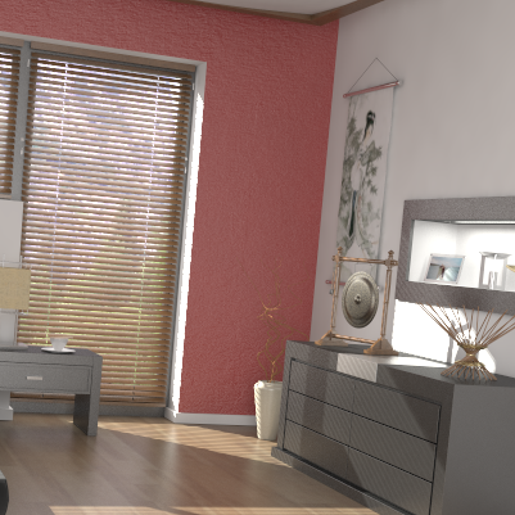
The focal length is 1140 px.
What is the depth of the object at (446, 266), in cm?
569.1
